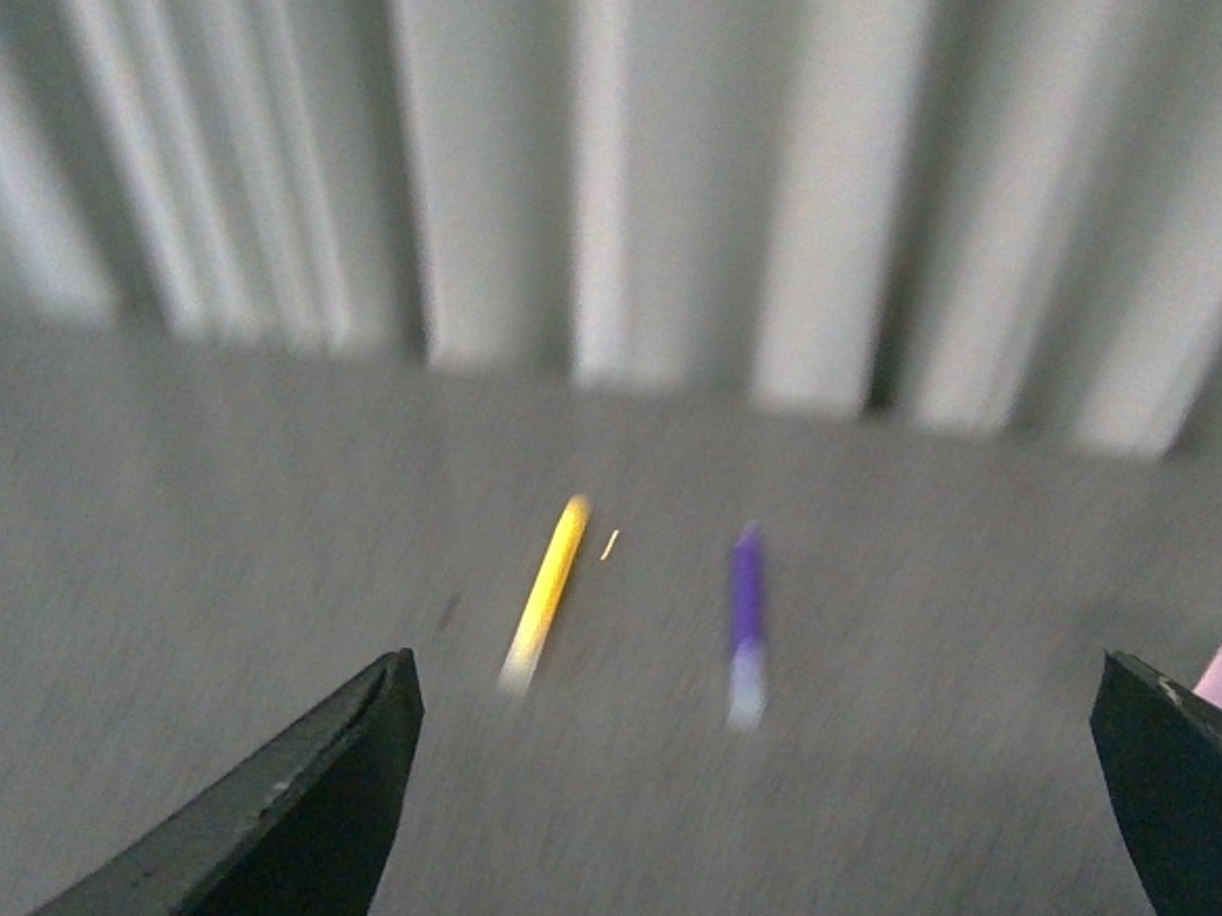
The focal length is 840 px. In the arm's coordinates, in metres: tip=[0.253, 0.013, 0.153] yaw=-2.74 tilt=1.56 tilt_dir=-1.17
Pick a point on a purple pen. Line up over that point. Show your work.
Purple pen: pixel (747, 558)
Where the gripper would land: below the image
Offset right in the image ≈ 0.048 m
Offset up in the image ≈ 0.324 m
Image right, in the arm's axes = (cos(yaw), sin(yaw)) = (cos(-2.74), sin(-2.74)) = (-0.920, -0.391)
Image up, in the arm's axes = (-sin(yaw), cos(yaw)) = (0.391, -0.920)
Move = offset right × image right + offset up × image up = 0.048 × (-0.920, -0.391) + 0.324 × (0.391, -0.920) = (0.083, -0.317) m
New position = tip + move = (0.253, 0.013) + (0.083, -0.317) = (0.336, -0.304) m
Distance to move = √(0.083² + (-0.317)²) = 0.328 m
Already lined up (within 0.02 m)? 0.328 ≥ 0.02, so no
